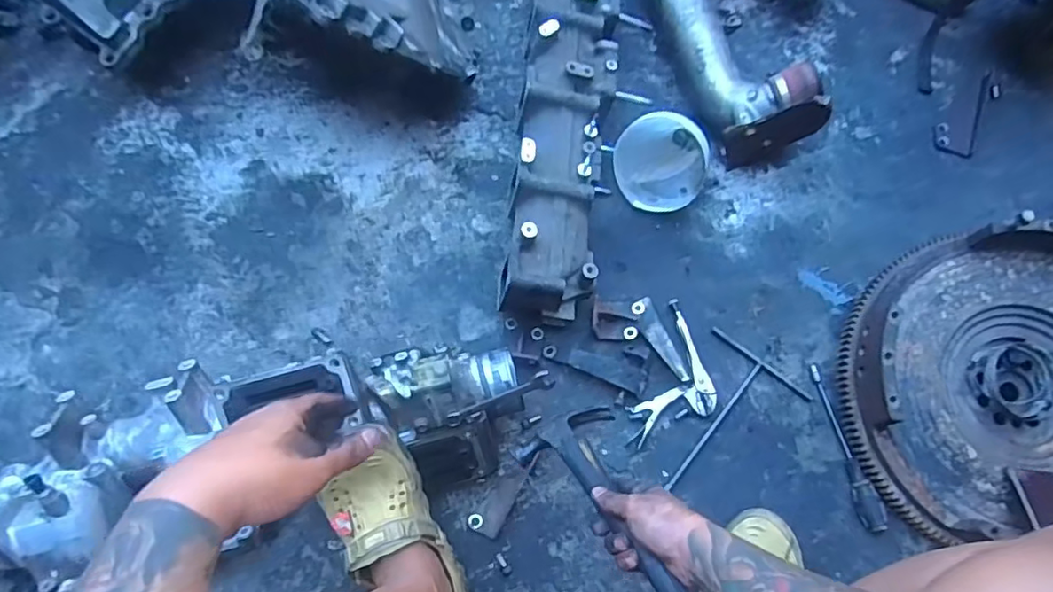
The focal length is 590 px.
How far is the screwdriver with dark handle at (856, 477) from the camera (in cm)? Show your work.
Edge pixels: (808, 368), (885, 532)
True size parallel to the image plane: about 26.7 cm
Size in the image = sqrt((885 - 808)^2 + (532 - 368)^2) = 181 px
Distance from the camera = focal length * true size / size in the image = 590 * 26.7 / 181 = 87.0 cm
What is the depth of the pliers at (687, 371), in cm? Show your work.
Edge pixels: (675, 300), (637, 447)
True size parallel to the image plane: about 23.4 cm
Size in the image = sqrt((675 - 637)^2 + (447 - 300)^2) = 152 px
Distance from the camera = focal length * true size / size in the image = 590 * 23.4 / 152 = 90.8 cm
